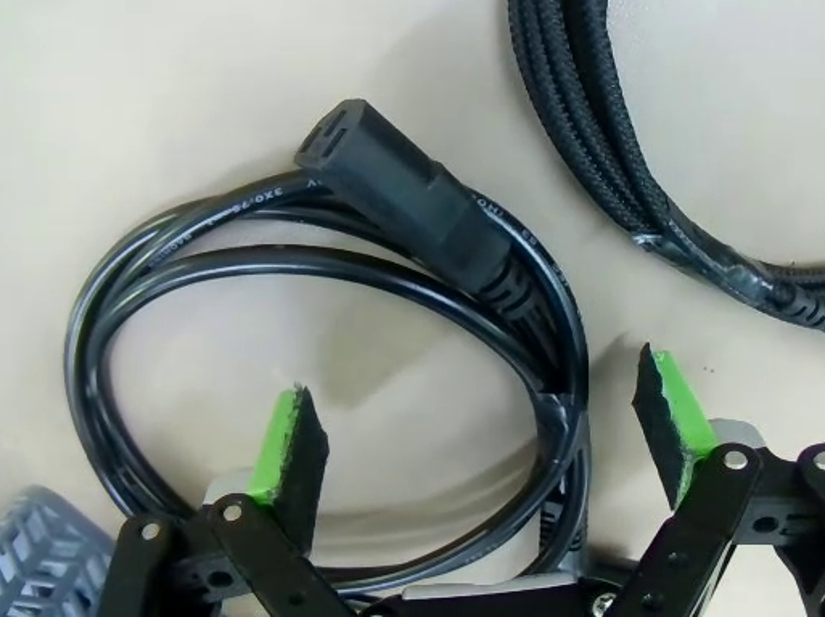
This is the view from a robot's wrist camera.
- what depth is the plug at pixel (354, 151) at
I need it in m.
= 0.099
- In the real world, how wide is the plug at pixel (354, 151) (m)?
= 0.016
